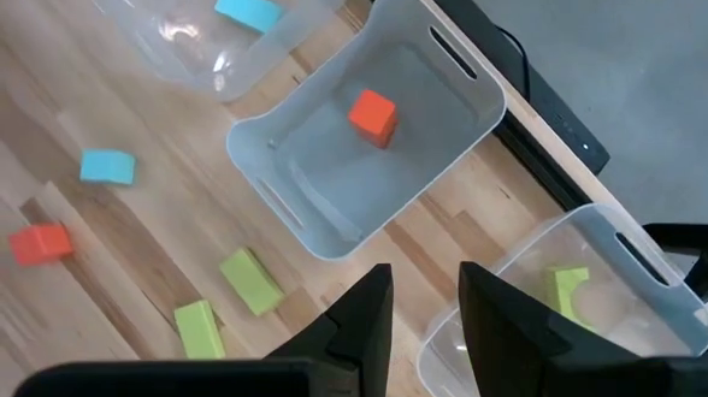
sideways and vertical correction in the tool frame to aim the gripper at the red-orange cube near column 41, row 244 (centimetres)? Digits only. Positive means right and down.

-34.4, 10.2

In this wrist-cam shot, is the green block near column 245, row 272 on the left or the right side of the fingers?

left

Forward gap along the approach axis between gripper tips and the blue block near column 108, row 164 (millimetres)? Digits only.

268

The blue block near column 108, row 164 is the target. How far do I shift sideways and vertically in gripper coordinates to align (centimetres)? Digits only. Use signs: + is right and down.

-28.5, 3.3

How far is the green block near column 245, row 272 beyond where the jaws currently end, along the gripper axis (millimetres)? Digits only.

236

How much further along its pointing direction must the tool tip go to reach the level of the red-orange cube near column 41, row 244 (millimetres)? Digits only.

234

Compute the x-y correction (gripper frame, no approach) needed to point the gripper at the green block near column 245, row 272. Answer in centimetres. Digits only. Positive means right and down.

-15.5, 13.2

